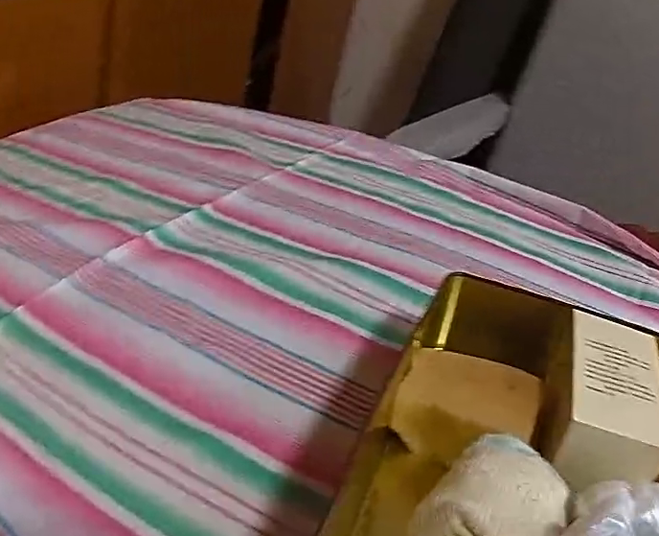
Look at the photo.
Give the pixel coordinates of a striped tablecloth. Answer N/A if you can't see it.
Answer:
(76, 299)
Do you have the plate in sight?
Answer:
no
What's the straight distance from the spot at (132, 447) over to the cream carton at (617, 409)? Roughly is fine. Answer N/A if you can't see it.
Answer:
roughly 217 mm
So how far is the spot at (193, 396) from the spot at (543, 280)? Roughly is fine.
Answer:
roughly 280 mm
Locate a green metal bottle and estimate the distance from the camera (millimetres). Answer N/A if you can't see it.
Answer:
N/A
